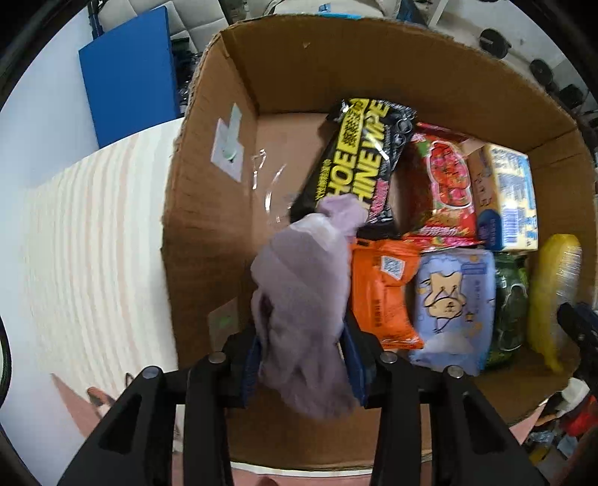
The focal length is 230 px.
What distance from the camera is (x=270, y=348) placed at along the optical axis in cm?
9.2

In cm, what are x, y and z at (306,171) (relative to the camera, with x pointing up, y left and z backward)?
(6.6, -0.5, -17.8)

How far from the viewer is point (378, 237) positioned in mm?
152

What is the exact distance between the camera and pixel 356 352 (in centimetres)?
7.9

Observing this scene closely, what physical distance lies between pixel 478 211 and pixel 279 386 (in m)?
0.197

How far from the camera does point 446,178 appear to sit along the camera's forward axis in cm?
14.2

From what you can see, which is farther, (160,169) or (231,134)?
(160,169)

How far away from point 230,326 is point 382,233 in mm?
121

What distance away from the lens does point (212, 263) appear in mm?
125

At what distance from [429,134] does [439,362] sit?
0.605ft

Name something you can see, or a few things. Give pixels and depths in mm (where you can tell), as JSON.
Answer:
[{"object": "lilac cloth", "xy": [305, 284], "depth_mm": 88}, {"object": "open cardboard box", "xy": [209, 209], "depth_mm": 121}, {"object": "blue board", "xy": [127, 82]}]

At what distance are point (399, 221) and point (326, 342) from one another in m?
0.122

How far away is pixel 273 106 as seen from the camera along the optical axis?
0.174 m

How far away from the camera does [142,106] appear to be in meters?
0.411

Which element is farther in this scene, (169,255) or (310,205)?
(310,205)

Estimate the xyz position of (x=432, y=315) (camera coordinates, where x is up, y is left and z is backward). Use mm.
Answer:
(-48, -102, -152)

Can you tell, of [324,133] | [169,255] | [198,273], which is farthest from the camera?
[324,133]

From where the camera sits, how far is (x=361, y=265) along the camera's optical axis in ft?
0.445
